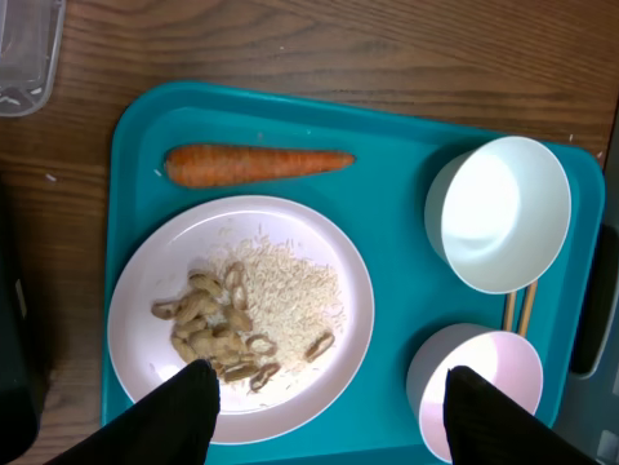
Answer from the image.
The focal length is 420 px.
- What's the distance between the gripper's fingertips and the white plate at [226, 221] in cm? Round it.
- ~21 centimeters
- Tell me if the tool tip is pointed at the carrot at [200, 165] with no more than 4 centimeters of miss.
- no
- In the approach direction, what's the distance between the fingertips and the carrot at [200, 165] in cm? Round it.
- ~18 centimeters
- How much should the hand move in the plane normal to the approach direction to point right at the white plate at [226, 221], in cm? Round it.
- 7 centimeters left and 5 centimeters down
